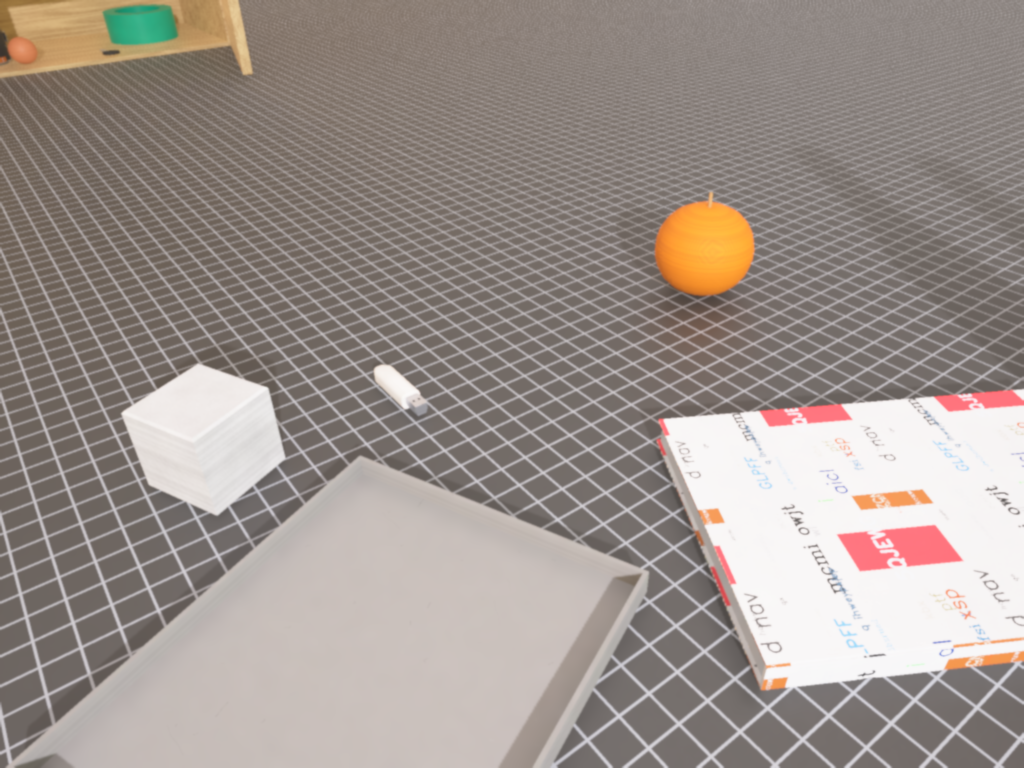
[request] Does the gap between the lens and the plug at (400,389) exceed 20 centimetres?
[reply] yes
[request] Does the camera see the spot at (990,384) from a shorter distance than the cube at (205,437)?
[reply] no
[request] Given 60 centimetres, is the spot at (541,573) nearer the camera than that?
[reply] yes
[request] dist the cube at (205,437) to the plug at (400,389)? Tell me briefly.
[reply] roughly 12.3 centimetres
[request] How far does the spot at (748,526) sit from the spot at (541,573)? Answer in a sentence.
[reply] The distance is about 9.7 centimetres.
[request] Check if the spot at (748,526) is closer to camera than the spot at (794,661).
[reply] no
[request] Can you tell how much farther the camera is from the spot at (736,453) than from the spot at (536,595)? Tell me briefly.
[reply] by 5.8 centimetres
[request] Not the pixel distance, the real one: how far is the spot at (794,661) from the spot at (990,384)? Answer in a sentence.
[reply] My estimate is 27.2 centimetres.
